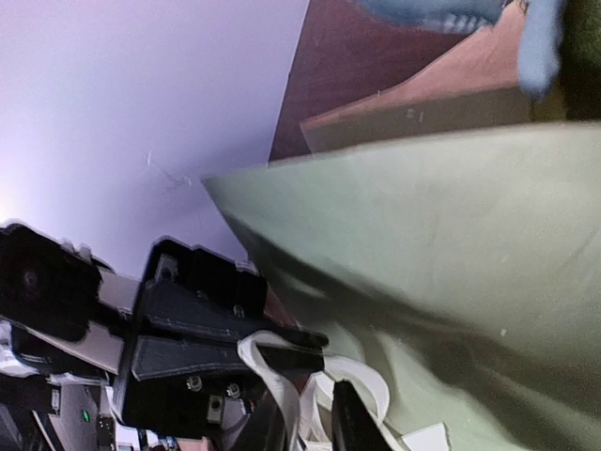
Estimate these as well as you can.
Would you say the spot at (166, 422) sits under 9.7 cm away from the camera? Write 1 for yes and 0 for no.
0
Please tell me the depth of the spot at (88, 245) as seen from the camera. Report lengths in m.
0.532 m
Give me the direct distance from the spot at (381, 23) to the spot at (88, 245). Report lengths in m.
0.621 m
